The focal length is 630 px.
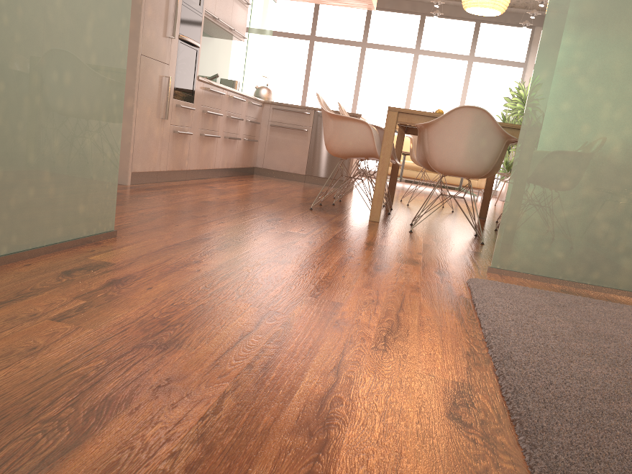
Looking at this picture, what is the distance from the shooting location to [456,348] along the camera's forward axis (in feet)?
5.71

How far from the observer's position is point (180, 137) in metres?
5.43

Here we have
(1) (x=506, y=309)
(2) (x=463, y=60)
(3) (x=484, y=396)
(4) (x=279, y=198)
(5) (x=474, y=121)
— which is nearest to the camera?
(3) (x=484, y=396)

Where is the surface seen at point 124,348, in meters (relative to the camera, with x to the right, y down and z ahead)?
(-0.42, 0.24, 1.36)

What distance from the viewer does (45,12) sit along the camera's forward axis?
1.95 metres

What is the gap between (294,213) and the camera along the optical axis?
14.5 feet

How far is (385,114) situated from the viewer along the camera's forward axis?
1269 centimetres

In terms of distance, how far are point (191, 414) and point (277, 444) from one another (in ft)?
0.55

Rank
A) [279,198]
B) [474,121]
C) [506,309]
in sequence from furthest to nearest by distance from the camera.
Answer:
[279,198]
[474,121]
[506,309]

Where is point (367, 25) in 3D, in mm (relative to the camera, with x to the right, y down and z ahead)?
(988, -4015, 12539)

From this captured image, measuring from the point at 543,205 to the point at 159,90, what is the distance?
3.04m

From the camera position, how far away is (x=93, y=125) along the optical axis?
2.31m

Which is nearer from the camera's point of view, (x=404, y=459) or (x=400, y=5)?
(x=404, y=459)

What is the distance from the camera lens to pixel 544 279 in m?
3.09

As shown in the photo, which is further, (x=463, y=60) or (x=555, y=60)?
(x=463, y=60)

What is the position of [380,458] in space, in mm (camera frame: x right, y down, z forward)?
(108, 368, 1030)

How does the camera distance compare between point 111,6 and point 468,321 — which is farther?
point 111,6

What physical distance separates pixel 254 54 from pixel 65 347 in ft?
29.4

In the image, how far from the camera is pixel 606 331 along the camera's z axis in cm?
213

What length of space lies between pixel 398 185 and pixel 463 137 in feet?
22.6

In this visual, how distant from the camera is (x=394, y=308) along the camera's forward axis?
2098 millimetres

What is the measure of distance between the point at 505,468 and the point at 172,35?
4561 millimetres

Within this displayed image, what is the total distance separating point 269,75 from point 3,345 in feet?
40.0
